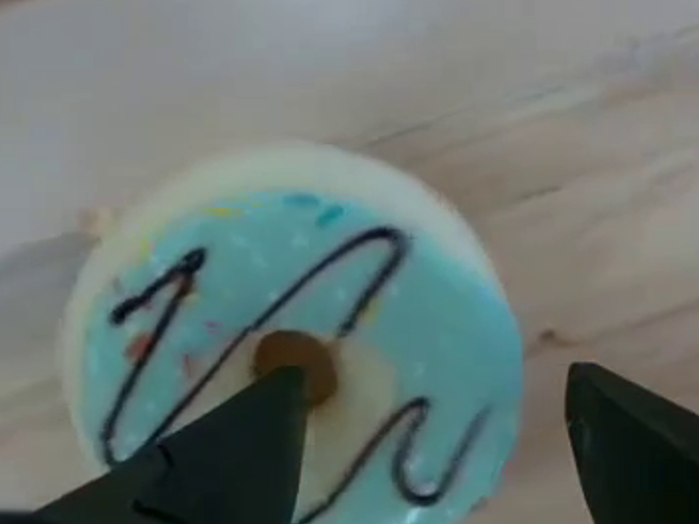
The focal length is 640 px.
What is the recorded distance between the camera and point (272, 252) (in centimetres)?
10.6

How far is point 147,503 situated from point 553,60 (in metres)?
0.11

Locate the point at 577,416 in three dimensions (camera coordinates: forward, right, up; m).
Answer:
(0.099, 0.036, -0.025)

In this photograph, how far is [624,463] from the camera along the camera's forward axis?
0.08m

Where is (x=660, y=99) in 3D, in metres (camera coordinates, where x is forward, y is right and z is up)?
(0.125, 0.062, 0.032)

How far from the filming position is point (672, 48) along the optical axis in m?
0.12

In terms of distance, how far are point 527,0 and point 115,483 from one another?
0.11m

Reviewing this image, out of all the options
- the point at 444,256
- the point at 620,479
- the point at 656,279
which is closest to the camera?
the point at 620,479

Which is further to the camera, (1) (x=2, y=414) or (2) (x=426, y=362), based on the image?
(1) (x=2, y=414)

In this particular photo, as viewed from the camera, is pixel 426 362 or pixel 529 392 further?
pixel 529 392

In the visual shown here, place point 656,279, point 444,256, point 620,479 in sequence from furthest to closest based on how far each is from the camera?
point 656,279
point 444,256
point 620,479

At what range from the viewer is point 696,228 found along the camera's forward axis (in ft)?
0.43

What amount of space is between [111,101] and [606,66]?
98mm

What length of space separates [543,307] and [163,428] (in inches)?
3.13

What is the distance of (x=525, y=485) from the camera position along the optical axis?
14.4cm

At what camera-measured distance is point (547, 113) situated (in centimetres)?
12.7

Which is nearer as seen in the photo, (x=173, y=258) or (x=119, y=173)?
(x=173, y=258)

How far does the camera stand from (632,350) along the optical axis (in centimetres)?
13.6

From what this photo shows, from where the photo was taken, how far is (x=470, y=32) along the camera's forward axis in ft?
0.41

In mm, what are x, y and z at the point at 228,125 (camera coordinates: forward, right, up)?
(130, -24, 27)

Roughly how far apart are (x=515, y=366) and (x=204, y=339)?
0.176 feet

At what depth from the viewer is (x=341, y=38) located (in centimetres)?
12.6

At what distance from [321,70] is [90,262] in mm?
63
